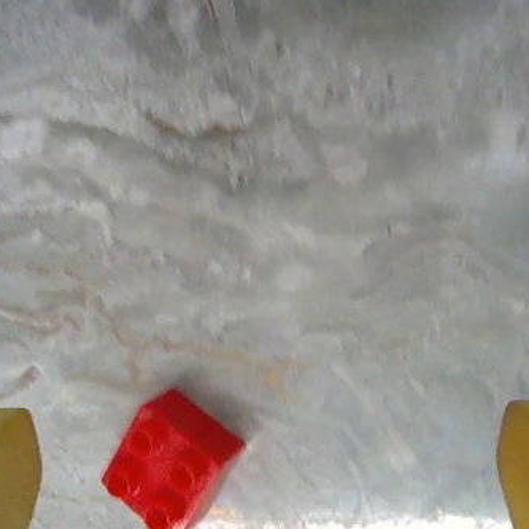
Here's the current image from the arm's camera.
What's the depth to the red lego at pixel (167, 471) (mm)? 184
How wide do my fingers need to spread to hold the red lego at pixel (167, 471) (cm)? 3.2
